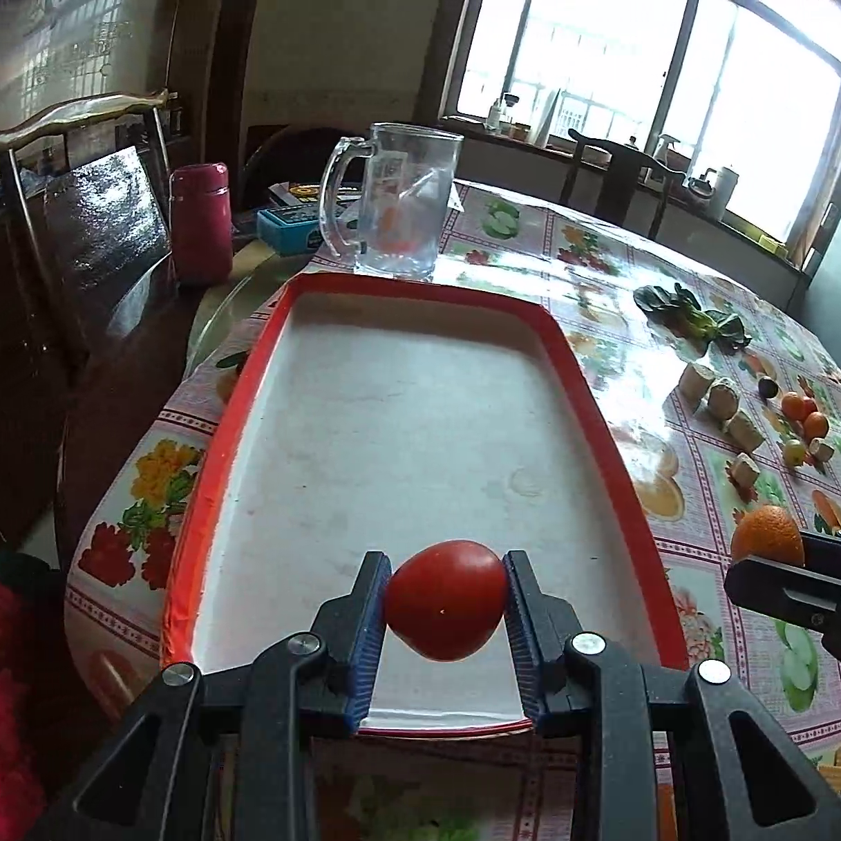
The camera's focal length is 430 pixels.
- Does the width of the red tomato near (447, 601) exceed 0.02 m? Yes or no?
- yes
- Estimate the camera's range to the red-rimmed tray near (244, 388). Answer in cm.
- 21.0 cm
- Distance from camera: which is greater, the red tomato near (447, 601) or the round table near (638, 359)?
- the round table
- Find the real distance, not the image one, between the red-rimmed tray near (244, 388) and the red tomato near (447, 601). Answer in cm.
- 17.0 cm
